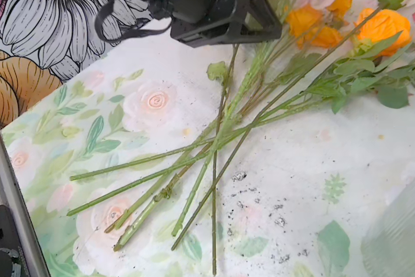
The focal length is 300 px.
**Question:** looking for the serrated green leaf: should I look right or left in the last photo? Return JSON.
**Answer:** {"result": "right"}

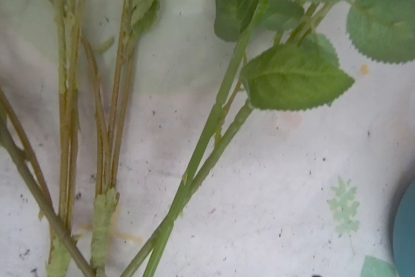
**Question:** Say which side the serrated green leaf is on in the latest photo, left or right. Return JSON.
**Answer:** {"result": "right"}

